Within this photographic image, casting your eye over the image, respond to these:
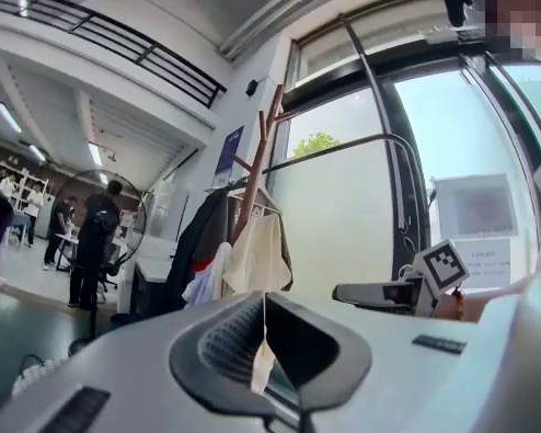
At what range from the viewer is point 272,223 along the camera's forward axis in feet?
1.401

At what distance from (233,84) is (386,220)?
2.877 metres

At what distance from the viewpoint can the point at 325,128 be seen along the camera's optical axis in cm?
124.2

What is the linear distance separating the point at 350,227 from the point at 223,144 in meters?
1.419

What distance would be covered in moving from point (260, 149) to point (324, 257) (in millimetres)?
746

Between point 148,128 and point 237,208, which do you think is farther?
point 148,128

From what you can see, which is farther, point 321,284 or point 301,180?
point 301,180

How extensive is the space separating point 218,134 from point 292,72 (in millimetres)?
1317

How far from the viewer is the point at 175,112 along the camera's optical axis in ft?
5.533

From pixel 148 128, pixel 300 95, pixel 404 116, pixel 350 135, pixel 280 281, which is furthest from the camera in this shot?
pixel 148 128

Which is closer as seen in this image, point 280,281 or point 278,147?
point 280,281

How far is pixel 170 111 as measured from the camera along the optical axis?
1.636 meters

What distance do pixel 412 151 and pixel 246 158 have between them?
104.6cm

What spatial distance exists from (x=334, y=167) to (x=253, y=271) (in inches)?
39.02

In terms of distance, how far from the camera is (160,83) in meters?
1.431

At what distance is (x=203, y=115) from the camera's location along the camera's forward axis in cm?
188.4

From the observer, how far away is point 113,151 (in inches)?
100.73

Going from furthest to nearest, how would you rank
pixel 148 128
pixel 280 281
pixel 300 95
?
pixel 148 128 > pixel 300 95 > pixel 280 281

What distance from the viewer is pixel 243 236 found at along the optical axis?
0.388 metres

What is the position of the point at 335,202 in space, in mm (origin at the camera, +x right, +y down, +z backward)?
(416, -90, -1017)

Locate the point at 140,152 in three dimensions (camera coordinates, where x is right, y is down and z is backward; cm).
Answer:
(-270.8, -132.1, -276.1)

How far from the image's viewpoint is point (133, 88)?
125.1 cm

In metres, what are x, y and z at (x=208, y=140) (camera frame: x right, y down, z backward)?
(-0.843, -1.036, -2.048)
